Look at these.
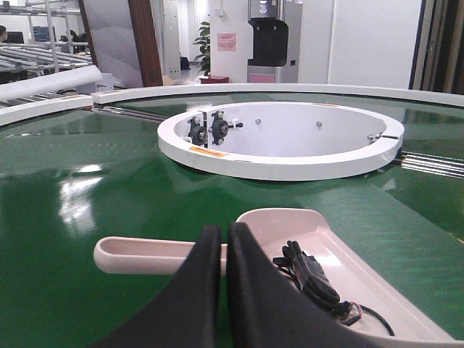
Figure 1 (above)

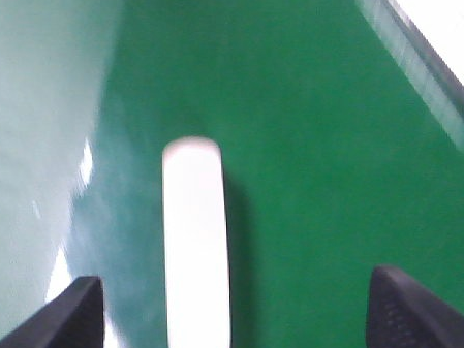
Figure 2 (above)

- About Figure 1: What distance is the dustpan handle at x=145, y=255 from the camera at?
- approximately 30.0 centimetres
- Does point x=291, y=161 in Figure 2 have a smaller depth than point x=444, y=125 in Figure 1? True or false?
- true
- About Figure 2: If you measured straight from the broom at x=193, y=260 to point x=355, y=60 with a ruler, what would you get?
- approximately 22.3 centimetres
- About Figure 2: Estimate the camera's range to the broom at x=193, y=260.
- approximately 31.5 centimetres
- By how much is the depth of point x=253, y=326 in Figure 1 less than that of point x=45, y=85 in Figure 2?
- 34.7 centimetres
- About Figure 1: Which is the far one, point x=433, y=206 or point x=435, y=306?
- point x=433, y=206
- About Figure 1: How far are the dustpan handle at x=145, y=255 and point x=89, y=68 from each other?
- approximately 168.3 centimetres
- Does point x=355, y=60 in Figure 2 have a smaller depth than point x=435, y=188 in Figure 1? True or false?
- true
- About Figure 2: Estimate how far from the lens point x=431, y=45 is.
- approximately 43.2 centimetres
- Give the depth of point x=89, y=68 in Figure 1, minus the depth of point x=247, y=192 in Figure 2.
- 140.0 centimetres
